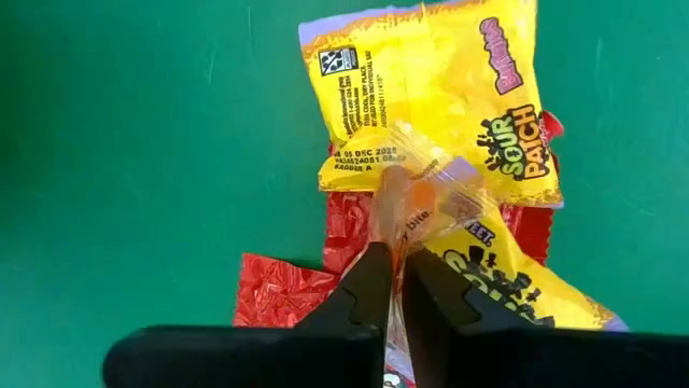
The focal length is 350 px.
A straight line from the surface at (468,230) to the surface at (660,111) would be 9.3 centimeters long.
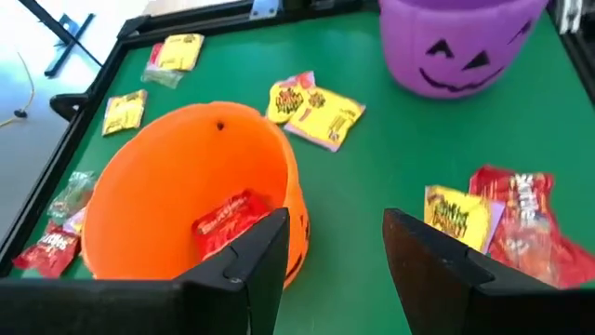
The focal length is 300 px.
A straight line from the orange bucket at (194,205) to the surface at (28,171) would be 212.3 centimeters long.
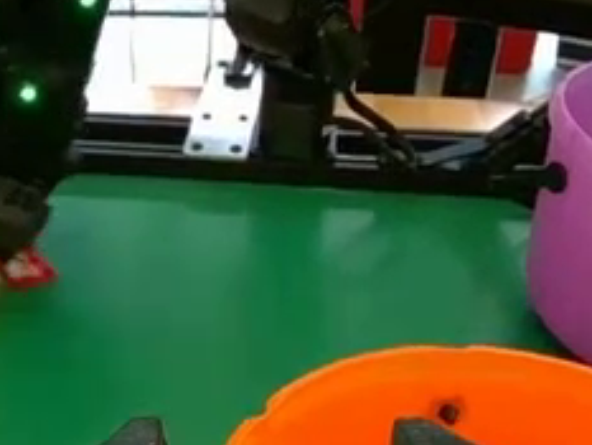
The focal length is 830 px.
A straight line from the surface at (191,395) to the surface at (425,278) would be 18.4 centimeters long.
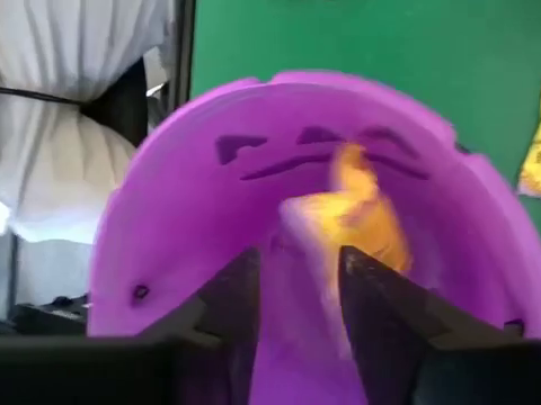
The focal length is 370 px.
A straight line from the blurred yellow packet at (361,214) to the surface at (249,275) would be 6.4 centimeters long.
